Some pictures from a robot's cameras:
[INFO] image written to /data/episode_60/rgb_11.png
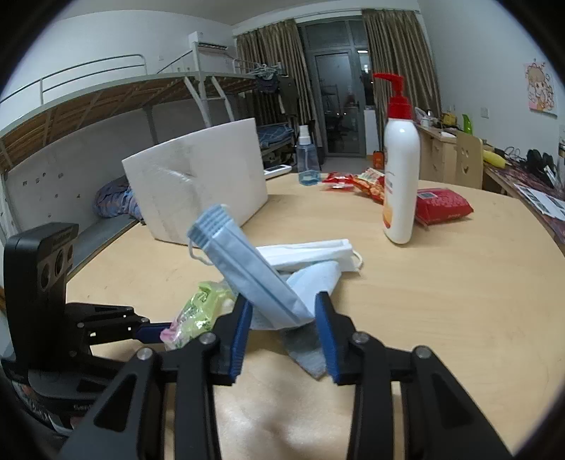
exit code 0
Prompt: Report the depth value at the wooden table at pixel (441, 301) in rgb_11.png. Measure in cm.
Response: 15.9

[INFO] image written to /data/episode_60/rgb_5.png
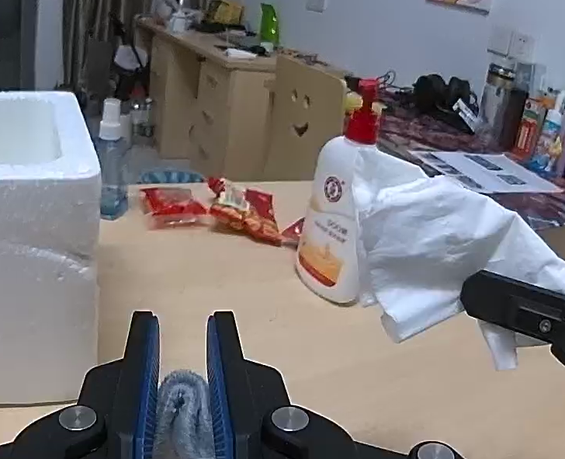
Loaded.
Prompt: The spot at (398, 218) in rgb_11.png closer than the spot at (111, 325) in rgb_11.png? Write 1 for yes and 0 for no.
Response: 0

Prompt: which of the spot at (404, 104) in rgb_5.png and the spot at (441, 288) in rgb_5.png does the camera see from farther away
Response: spot at (404, 104) in rgb_5.png

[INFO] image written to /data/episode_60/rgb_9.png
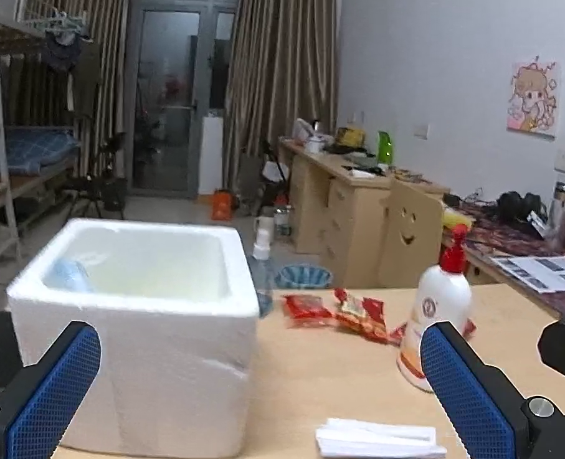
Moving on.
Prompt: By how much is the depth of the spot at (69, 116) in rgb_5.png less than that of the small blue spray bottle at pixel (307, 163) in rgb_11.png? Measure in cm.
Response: 14.7

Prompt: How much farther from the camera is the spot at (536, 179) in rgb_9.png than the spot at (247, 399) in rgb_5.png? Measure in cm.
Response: 120.0

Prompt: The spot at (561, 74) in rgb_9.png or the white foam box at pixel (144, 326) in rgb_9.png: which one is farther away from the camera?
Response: spot at (561, 74) in rgb_9.png

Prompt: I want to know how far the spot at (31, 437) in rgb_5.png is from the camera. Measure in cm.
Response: 6.3

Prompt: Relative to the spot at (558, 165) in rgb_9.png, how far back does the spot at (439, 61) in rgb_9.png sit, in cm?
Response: 76.3

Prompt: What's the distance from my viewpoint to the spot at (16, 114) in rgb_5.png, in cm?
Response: 30.6

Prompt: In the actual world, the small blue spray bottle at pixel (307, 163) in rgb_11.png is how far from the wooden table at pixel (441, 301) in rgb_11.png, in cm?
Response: 36.0

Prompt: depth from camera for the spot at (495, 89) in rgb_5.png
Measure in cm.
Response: 113.7

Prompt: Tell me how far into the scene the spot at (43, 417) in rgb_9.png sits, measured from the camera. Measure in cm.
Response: 6.8

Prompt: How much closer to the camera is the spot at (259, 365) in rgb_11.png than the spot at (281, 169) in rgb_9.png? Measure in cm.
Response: 294.2

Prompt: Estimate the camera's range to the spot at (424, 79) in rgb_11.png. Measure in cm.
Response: 201.3

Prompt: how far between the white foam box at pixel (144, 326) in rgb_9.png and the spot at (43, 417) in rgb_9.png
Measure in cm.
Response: 16.9

